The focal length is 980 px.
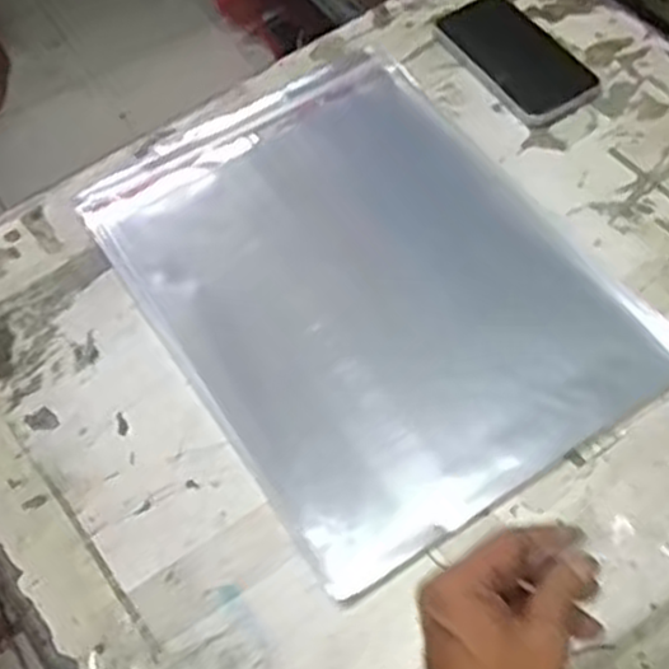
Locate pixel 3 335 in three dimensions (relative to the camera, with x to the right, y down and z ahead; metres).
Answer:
(-0.253, 0.001, 0.775)

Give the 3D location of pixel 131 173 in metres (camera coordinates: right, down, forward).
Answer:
(-0.168, -0.133, 0.843)

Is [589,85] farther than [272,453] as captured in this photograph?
Yes

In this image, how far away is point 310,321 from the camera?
0.747m

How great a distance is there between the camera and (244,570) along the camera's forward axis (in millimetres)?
647

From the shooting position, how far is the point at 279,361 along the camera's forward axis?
73.2cm

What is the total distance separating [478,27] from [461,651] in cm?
63.3

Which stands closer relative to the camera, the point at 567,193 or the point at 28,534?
the point at 28,534

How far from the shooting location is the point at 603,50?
874mm

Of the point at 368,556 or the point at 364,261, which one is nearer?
the point at 368,556

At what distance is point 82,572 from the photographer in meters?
0.659

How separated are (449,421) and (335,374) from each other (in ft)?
0.305

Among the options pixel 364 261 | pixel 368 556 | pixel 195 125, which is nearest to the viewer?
pixel 368 556

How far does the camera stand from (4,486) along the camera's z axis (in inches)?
27.62

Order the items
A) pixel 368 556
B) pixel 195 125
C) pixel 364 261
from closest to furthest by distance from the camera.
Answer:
pixel 368 556 → pixel 364 261 → pixel 195 125

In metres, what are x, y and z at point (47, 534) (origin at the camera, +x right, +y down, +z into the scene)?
(-0.194, 0.137, 0.677)

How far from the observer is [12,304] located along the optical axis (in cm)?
79.7

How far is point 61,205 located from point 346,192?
0.771ft

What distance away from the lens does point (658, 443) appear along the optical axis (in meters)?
0.652

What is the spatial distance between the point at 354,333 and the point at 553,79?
0.997ft

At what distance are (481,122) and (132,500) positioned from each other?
0.429 meters

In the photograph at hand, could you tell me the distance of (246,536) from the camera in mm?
661

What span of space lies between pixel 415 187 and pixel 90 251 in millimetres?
267
